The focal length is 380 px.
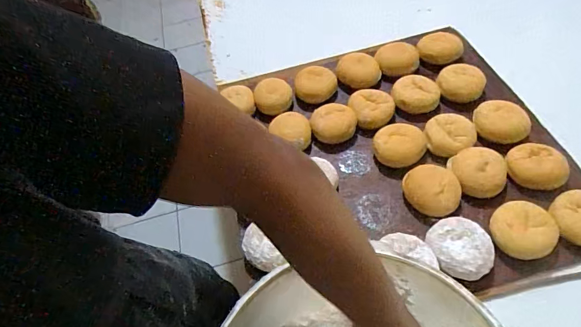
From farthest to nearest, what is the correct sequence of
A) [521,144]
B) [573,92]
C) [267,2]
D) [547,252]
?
[267,2], [573,92], [521,144], [547,252]

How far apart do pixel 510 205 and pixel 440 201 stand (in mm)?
99

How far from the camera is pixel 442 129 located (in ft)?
2.217

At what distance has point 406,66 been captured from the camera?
0.794 m

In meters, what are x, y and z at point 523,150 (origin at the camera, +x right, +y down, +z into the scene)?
(0.388, -0.022, 0.629)

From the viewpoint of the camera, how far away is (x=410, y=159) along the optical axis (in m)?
0.661

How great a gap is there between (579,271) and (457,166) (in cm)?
21.6

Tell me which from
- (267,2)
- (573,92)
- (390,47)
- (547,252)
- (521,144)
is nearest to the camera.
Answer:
(547,252)

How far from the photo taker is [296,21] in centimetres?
158.1

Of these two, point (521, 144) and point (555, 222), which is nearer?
point (555, 222)

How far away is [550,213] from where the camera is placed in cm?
56.0

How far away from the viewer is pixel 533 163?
611mm

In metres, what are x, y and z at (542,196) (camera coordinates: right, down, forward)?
(0.395, 0.052, 0.593)

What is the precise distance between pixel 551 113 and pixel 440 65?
489 mm

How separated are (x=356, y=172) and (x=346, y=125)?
0.092 metres

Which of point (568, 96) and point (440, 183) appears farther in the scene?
point (568, 96)

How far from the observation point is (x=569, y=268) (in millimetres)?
529

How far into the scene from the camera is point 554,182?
59.1cm

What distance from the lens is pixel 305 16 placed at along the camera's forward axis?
1592mm

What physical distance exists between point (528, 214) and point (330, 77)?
1.378 feet

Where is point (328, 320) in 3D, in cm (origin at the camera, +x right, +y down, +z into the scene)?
(4.2, 17.6, 42.3)

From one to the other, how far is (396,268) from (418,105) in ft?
1.519

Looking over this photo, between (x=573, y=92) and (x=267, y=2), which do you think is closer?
(x=573, y=92)
